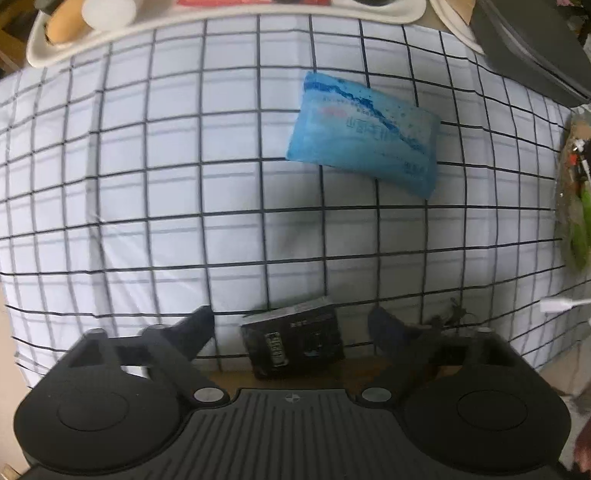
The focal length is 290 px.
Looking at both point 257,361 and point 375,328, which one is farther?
point 257,361

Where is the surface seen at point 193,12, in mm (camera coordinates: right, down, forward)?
(-78, -177, 155)

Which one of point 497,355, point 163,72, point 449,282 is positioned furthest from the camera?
point 449,282

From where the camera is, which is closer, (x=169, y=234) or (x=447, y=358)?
(x=447, y=358)

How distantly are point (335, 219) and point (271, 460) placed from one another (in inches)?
6.59

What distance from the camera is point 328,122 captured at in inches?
7.04

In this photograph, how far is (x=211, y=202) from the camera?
0.605ft

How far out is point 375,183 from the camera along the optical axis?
0.19 m

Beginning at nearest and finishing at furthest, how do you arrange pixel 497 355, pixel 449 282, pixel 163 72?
pixel 497 355
pixel 163 72
pixel 449 282

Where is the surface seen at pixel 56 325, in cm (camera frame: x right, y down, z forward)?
(-21.9, 7.7, 18.1)

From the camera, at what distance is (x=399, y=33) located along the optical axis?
173 mm

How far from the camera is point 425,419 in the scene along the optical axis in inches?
1.81

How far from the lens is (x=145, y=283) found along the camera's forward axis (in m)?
0.19

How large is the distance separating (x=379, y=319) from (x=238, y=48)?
0.642 ft

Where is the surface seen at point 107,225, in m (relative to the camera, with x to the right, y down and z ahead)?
(-0.140, -0.012, 0.178)

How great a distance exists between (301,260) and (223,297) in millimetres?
62

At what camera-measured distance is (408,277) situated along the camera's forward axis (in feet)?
0.68

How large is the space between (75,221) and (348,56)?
9.58 inches

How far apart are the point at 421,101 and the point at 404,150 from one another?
0.152ft

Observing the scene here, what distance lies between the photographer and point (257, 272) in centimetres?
19.5

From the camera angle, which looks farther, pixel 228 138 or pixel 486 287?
pixel 486 287

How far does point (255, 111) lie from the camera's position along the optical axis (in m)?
0.18

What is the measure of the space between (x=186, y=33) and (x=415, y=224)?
0.745 feet
